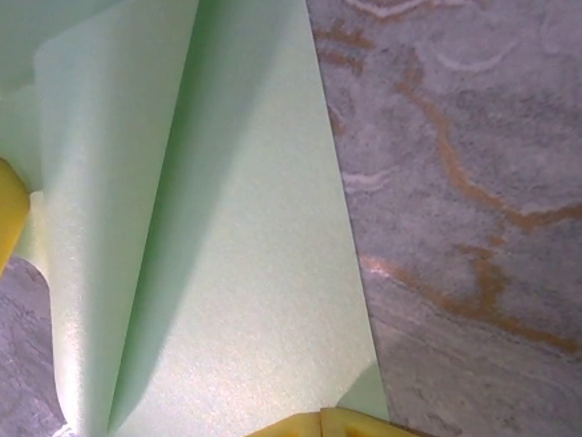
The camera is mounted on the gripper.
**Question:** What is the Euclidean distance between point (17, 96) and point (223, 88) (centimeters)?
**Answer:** 4.5 centimetres

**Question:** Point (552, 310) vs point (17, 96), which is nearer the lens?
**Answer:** point (552, 310)

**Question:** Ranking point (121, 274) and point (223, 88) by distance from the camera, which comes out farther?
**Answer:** point (121, 274)

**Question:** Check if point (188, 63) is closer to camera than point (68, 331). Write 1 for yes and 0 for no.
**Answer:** 1

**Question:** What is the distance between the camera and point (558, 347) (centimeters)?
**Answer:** 6.0 centimetres

